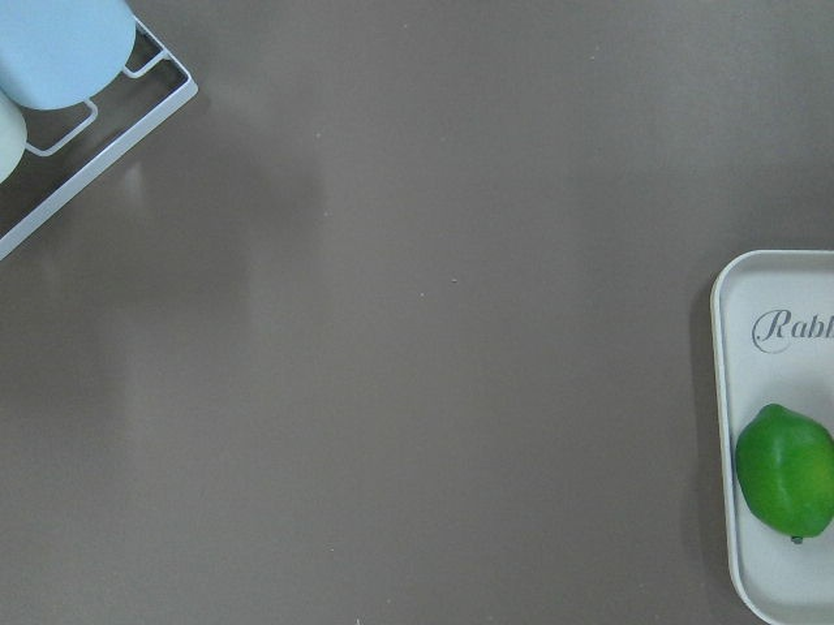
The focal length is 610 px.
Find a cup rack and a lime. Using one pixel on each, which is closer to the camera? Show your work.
Cup rack: at (78, 117), depth ≈ 38.4 cm
Lime: at (785, 472), depth ≈ 32.4 cm
Compare the depths: 32.4 < 38.4
Closer to the camera: lime
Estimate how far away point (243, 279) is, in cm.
37.5
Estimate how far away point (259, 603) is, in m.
0.344
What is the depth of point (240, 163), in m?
0.387
